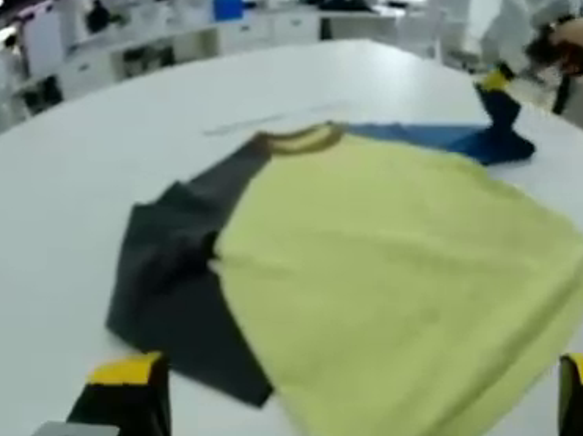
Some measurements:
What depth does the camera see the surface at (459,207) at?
About 13.0 in.
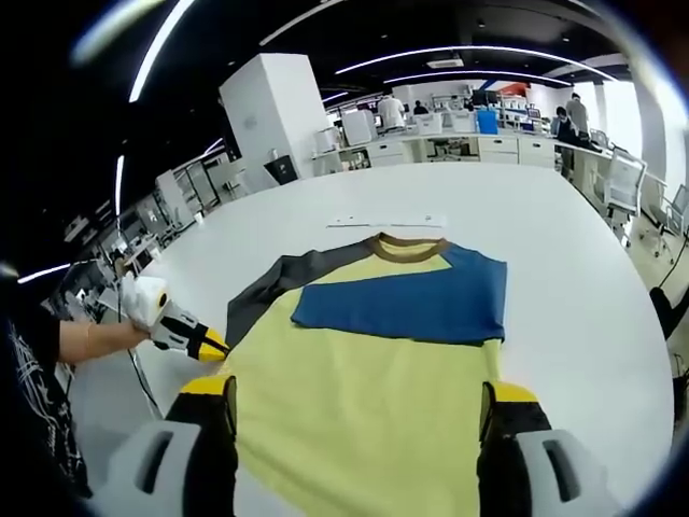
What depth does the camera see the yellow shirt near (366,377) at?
About 9.1 in.
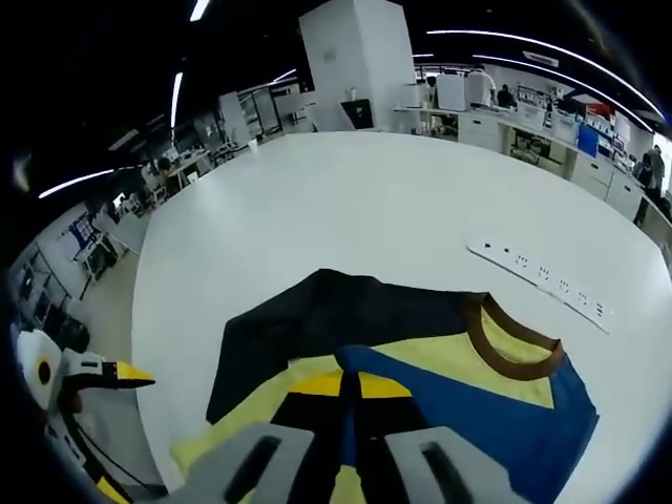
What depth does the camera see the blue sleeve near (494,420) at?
About 4.8 in.
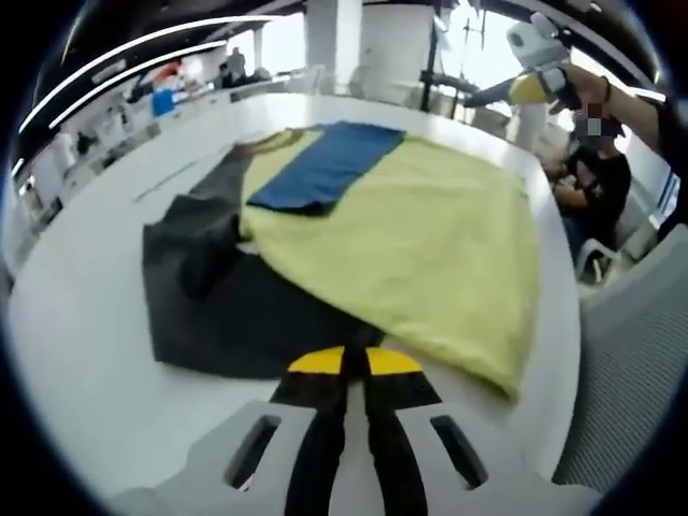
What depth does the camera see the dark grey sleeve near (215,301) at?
About 5.2 in.
